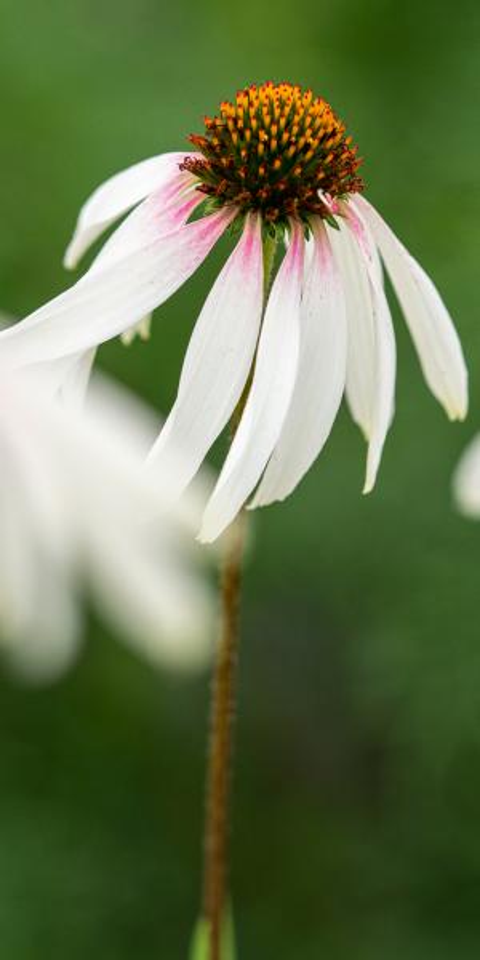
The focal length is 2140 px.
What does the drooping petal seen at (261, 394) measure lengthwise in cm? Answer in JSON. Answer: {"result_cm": 5.1}
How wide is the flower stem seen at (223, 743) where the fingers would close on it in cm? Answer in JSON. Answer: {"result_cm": 0.3}
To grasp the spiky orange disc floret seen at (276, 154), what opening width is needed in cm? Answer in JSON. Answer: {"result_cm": 3.1}
